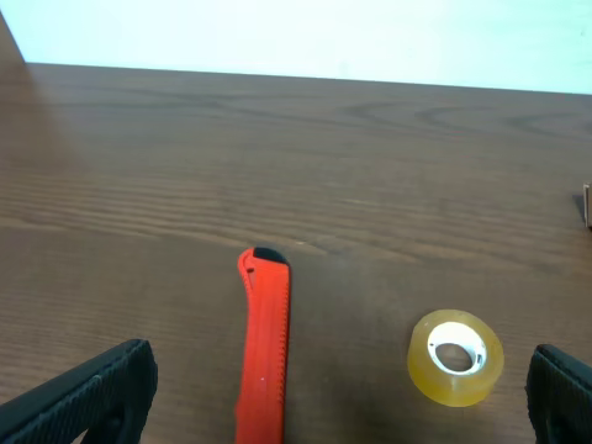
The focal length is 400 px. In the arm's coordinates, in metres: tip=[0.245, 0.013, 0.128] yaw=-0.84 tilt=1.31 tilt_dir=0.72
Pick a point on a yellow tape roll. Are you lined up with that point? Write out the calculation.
Yellow tape roll: at (456, 389)
Spot straight below the gripper: below the image
Error right in the image: about 0.070 m
Error up in the image: about 0.057 m
Image right, in the arm's axes = (cos(yaw), sin(yaw)) = (cos(-0.84), sin(-0.84)) = (0.667, -0.745)
Image up, in the arm's axes = (-sin(yaw), cos(yaw)) = (0.745, 0.667)
Move = error right * image right + error up * image up = 0.070 * (0.667, -0.745) + 0.057 * (0.745, 0.667) = (0.089, -0.014) m
Goal = tip + move = (0.245, 0.013) + (0.089, -0.014) = (0.334, -0.001) m
Distance to move = sqrt(0.089^2 + (-0.014)^2) = 0.090 m
Lined up (within 0.02 m)? 0.090 >= 0.02, so no
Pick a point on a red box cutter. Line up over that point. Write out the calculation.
Red box cutter: at (263, 264)
Spot straight below the gripper: below the image
Error right in the image: about -0.050 m
Error up in the image: about 0.146 m
Image right, in the arm's axes = (cos(yaw), sin(yaw)) = (cos(-0.84), sin(-0.84)) = (0.667, -0.745)
Image up, in the arm's axes = (-sin(yaw), cos(yaw)) = (0.745, 0.667)
Move = error right * image right + error up * image up = -0.050 * (0.667, -0.745) + 0.146 * (0.745, 0.667) = (0.075, 0.135) m
Goal = tip + move = (0.245, 0.013) + (0.075, 0.135) = (0.320, 0.148) m
Distance to move = sqrt(0.075^2 + 0.135^2) = 0.154 m
Lined up before moving (within 0.02 m)? 0.154 >= 0.02, so no
